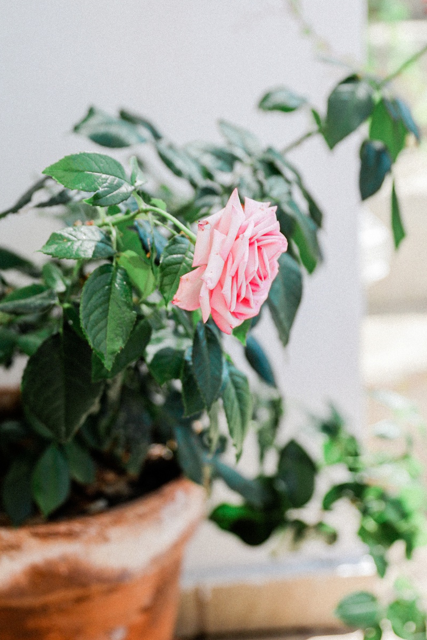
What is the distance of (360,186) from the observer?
107 cm

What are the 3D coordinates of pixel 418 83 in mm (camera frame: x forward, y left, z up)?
(2057, -375, 433)

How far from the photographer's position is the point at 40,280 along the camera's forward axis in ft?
3.80

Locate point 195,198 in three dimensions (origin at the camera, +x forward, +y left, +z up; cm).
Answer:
(103, 2, 11)

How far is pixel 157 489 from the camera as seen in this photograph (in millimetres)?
1250

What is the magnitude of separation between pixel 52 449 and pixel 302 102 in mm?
409

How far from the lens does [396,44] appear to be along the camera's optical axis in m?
2.08

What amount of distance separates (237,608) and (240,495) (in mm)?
327

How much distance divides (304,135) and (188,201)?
133 mm

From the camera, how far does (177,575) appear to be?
128cm

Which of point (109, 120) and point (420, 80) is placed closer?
point (109, 120)

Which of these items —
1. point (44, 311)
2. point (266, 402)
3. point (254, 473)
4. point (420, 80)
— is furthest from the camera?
point (420, 80)

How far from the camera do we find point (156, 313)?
37.2 inches

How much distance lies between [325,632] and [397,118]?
2.64ft

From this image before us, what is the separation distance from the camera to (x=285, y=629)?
5.15 ft

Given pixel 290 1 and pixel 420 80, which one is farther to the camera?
pixel 420 80

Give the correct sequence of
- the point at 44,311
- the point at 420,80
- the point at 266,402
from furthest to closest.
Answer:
1. the point at 420,80
2. the point at 266,402
3. the point at 44,311

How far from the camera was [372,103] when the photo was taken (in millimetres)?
1048

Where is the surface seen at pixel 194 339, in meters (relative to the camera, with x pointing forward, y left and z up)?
(0.87, 0.01, -0.01)

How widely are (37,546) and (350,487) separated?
39 cm

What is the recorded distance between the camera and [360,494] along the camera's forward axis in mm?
1317

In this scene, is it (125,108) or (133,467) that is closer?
(133,467)

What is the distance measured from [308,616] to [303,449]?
0.38 m
